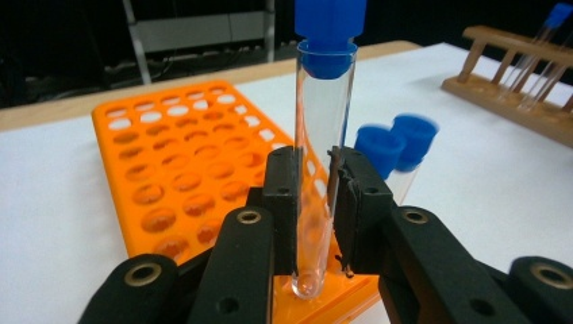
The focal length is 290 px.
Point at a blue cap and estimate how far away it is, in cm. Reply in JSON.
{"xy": [412, 126], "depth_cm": 11.1}
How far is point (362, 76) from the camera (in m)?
0.452
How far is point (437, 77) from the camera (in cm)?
46.6
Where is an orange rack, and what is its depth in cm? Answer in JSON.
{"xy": [188, 138], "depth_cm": 22.3}
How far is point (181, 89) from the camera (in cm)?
27.7
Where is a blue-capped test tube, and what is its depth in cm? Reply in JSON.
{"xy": [329, 23], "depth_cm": 5.4}
